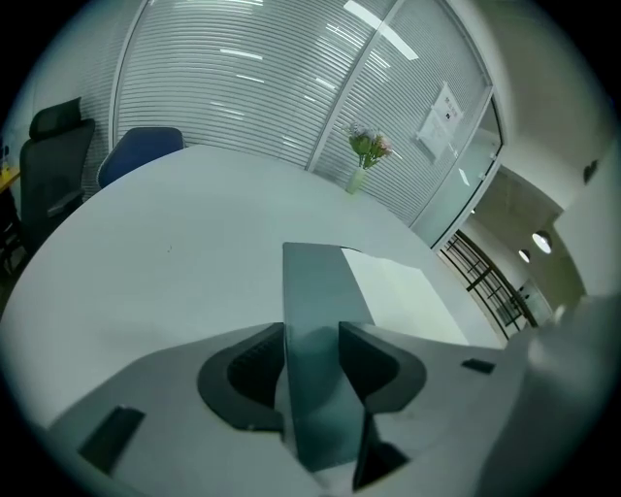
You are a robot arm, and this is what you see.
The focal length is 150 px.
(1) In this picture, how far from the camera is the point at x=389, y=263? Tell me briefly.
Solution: Roughly 253 millimetres.
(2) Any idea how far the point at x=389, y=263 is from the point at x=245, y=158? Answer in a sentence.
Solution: It's about 595 millimetres.
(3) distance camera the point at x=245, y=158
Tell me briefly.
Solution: Depth: 479 millimetres.
